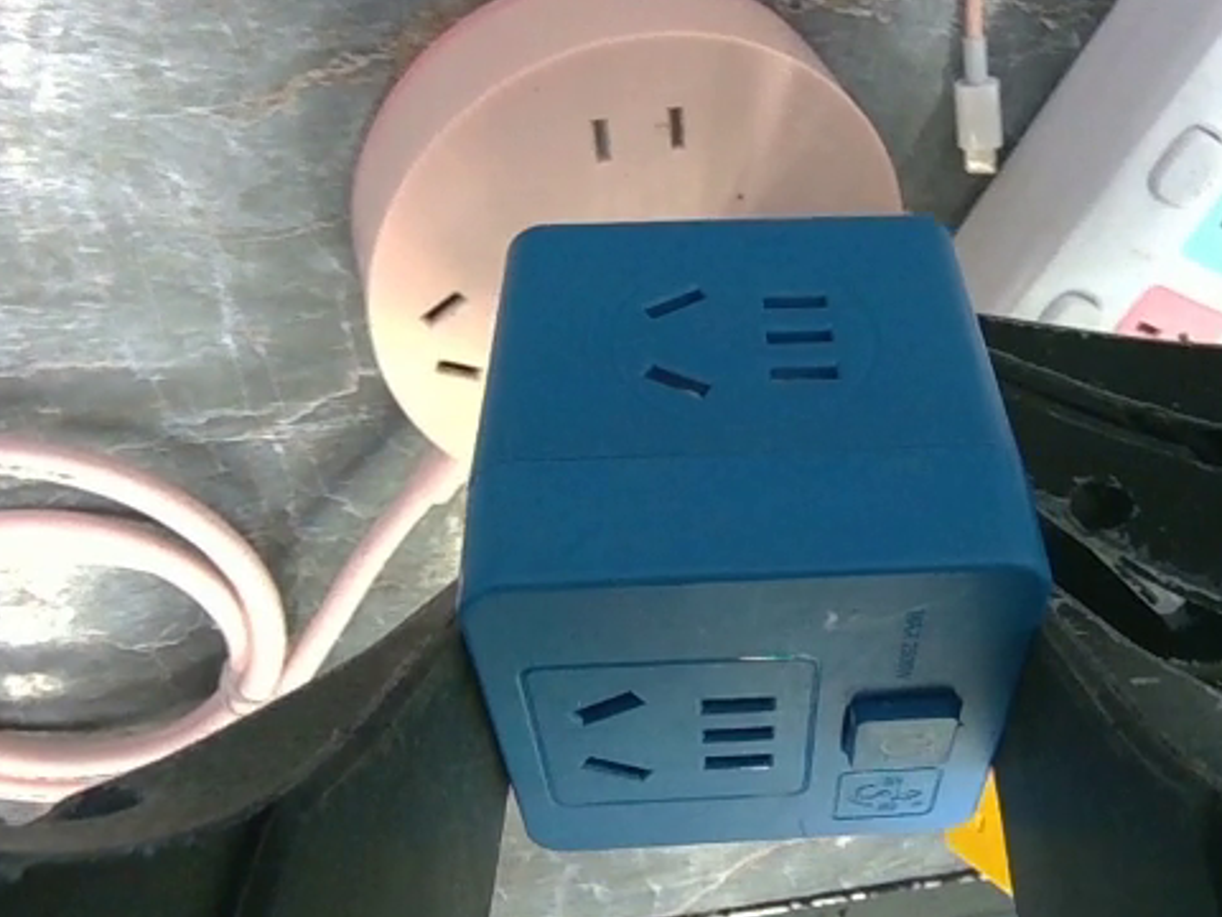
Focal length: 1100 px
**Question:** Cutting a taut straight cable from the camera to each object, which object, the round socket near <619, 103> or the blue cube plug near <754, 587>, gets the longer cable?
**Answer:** the round socket

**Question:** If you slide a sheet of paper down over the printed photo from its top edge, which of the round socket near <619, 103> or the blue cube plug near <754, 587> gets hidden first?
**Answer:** the round socket

